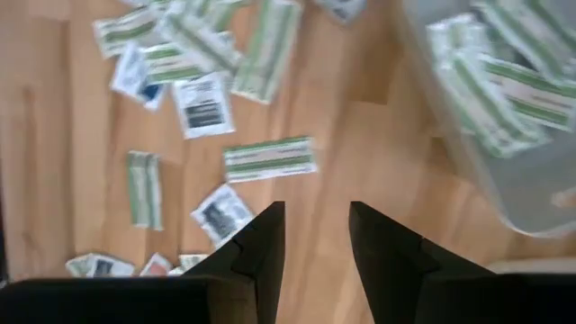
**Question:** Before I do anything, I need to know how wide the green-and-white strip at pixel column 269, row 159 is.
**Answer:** approximately 36 mm

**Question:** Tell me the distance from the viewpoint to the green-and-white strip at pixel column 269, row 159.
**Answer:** approximately 280 mm

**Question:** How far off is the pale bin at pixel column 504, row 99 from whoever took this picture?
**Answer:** approximately 221 mm

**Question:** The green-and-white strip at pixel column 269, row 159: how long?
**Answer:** approximately 88 mm

